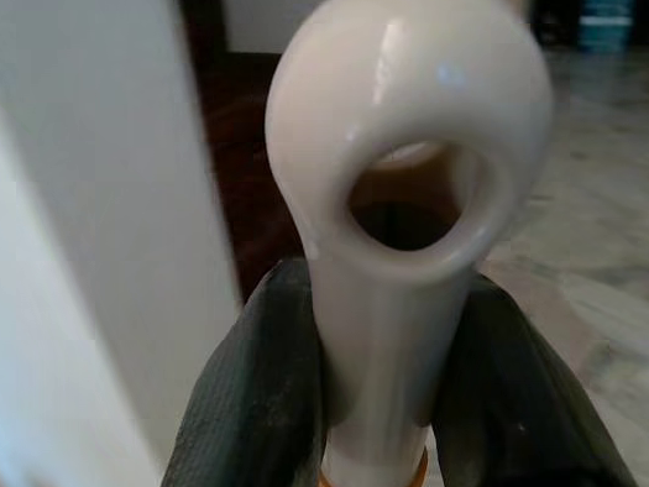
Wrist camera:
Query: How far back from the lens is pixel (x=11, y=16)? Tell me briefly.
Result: The depth of pixel (x=11, y=16) is 11.3in.
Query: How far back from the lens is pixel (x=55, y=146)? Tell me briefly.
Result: The depth of pixel (x=55, y=146) is 12.9in.
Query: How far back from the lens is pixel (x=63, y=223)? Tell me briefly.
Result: The depth of pixel (x=63, y=223) is 13.6in.
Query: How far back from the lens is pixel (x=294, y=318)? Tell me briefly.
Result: The depth of pixel (x=294, y=318) is 2.7in.
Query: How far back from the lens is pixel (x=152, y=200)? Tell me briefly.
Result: The depth of pixel (x=152, y=200) is 16.1in.
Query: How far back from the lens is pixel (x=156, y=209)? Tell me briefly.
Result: The depth of pixel (x=156, y=209) is 16.3in.
